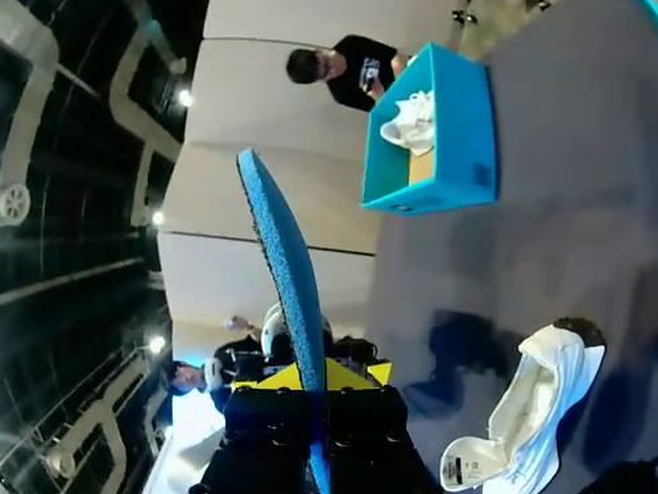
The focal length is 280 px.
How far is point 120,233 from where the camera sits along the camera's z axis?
13.594 feet

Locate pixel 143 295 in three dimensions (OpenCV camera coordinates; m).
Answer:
(-3.969, 1.012, 4.914)

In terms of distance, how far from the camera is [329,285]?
1834 millimetres

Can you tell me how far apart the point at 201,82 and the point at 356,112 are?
1.14 metres

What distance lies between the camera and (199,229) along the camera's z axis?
1.58 meters

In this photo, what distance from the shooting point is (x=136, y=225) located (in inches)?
179.31

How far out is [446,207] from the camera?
55.7cm

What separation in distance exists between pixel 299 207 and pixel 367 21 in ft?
4.83

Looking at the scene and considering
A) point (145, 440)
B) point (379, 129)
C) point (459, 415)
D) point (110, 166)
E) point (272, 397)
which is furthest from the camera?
point (145, 440)

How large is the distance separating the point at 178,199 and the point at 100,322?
4.12 metres

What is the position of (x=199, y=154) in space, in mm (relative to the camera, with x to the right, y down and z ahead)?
(-891, -652, 1710)

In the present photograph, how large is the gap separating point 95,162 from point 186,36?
9.772ft

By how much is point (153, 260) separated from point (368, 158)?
5840 mm

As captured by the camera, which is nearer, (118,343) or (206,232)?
(206,232)

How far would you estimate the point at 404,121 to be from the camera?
59.4cm

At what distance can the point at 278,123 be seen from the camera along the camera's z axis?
5.817 ft

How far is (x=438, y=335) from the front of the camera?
21.91 inches

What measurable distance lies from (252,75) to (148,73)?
12.970 feet

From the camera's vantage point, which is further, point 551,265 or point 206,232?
point 206,232

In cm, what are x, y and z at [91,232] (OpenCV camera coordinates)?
(-395.9, -29.6, 339.1)

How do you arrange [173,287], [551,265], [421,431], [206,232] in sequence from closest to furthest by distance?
[551,265], [421,431], [206,232], [173,287]

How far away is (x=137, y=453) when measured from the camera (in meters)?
3.60

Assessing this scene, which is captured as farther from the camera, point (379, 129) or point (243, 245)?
point (243, 245)
